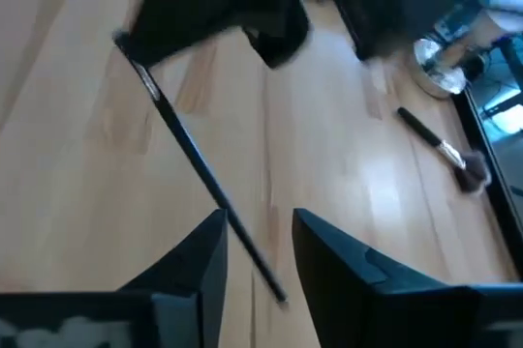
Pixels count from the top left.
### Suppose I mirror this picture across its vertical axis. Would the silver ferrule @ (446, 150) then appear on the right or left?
Left

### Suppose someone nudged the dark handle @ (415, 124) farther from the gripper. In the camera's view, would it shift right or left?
Right

